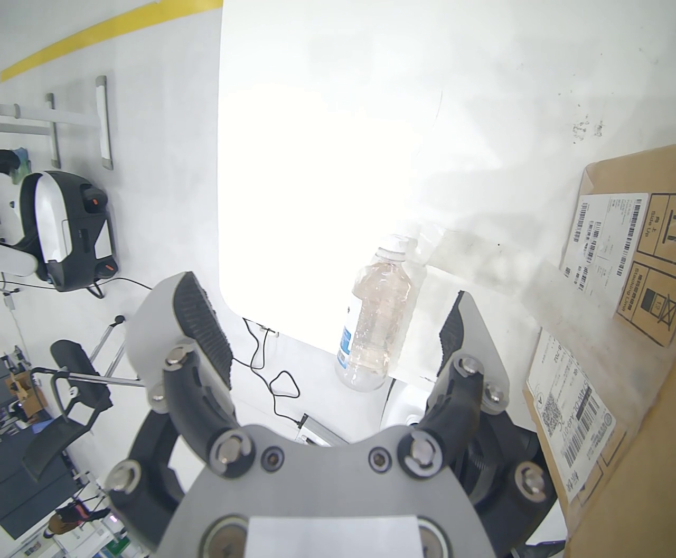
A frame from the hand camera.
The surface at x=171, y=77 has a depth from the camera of 1059 mm.
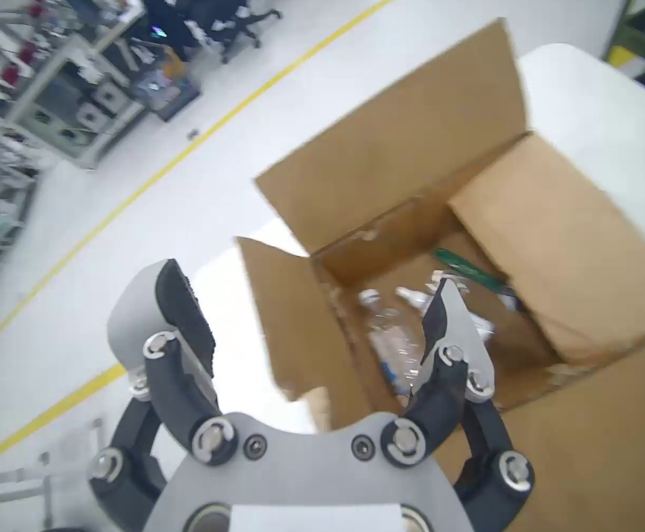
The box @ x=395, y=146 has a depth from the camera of 273 mm.
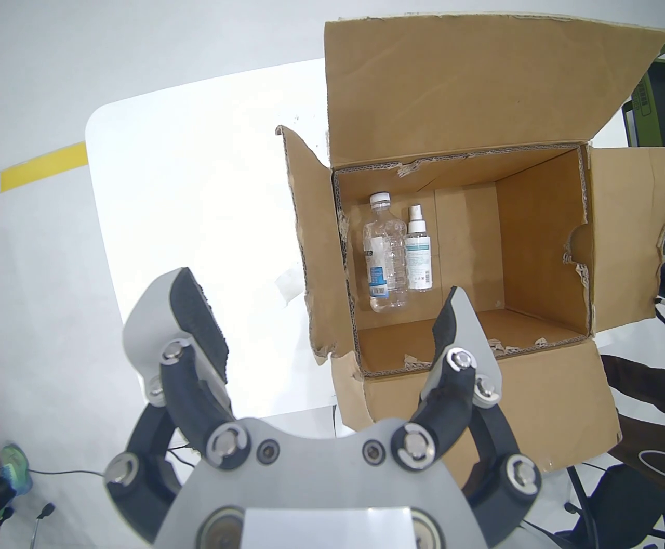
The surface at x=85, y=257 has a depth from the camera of 1012 mm.
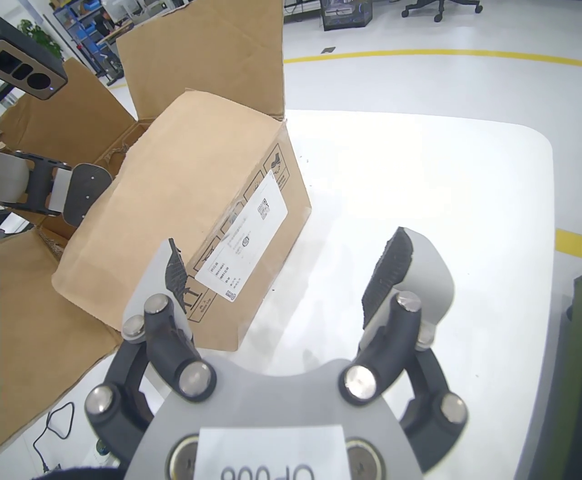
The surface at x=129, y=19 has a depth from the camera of 3727 mm.
